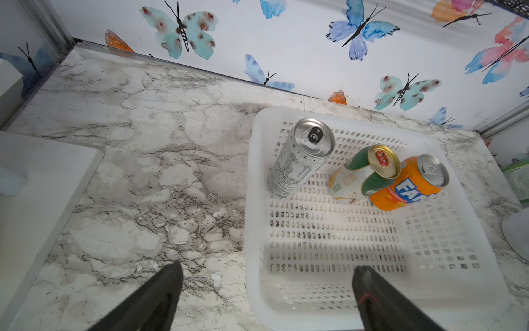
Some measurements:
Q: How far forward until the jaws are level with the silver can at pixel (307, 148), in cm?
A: Close to 13.7 cm.
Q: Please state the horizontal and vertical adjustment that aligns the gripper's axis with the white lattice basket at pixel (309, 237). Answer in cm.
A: Go 7.3 cm right and 15.4 cm down.
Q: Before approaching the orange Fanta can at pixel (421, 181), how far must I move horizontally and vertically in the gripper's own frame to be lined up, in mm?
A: Move 228 mm right and 51 mm down.
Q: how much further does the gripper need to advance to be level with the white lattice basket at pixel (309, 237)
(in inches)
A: The white lattice basket at pixel (309, 237): 6.8 in.
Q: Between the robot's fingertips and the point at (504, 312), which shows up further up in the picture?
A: In the picture, the robot's fingertips appear further up.
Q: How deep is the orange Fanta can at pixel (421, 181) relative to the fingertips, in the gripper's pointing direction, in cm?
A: 17.4 cm forward.
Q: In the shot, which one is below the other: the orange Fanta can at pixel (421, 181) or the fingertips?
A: The fingertips appear below the orange Fanta can at pixel (421, 181) in the shot.
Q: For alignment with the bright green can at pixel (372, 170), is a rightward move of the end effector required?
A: yes
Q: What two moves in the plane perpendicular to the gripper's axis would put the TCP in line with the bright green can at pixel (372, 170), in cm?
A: Shift 14.9 cm right and 3.3 cm down.
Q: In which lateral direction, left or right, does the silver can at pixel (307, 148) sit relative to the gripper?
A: It's right for the silver can at pixel (307, 148).
